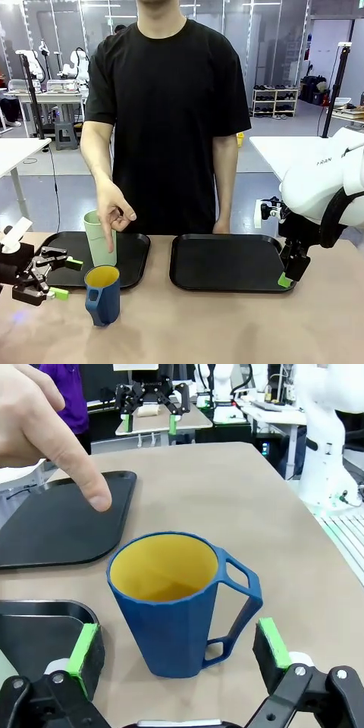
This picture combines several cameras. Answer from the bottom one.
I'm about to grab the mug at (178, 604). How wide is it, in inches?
approx. 3.7 inches
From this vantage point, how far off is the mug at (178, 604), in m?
approx. 0.159 meters
